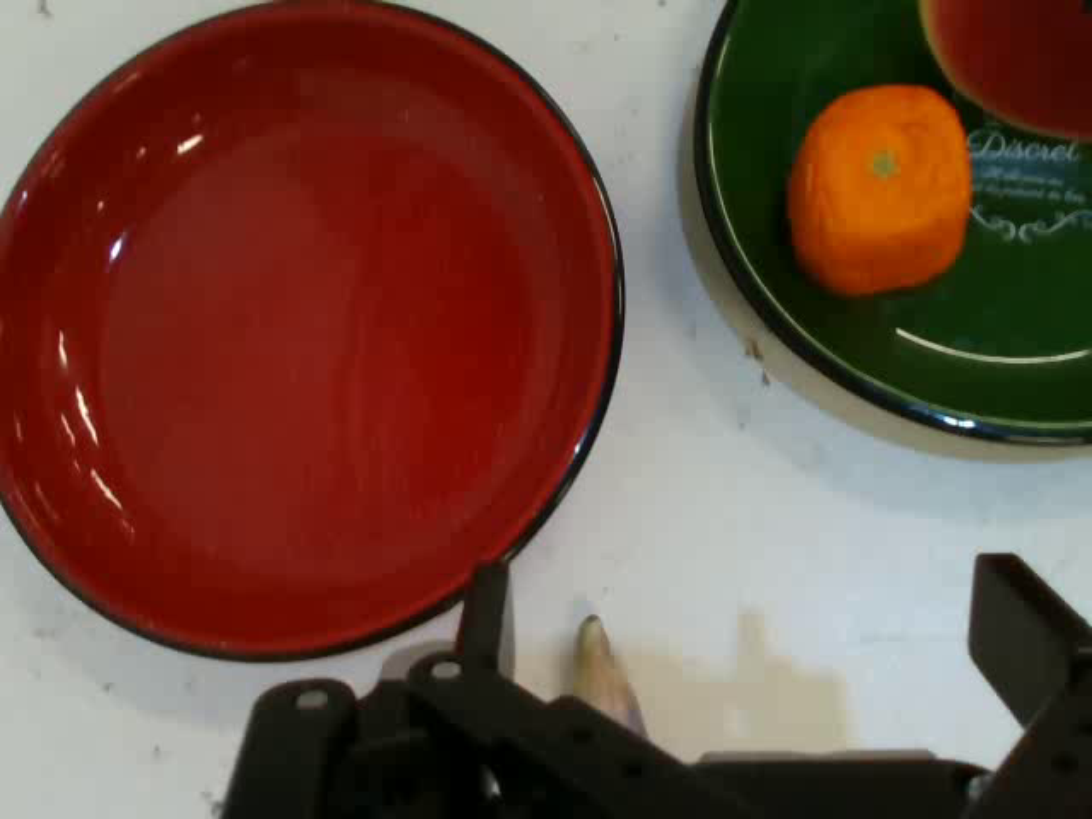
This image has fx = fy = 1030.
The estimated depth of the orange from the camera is 33.5 centimetres.
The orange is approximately 5.7 centimetres in width.
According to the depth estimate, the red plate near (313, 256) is 41.0 centimetres from the camera.
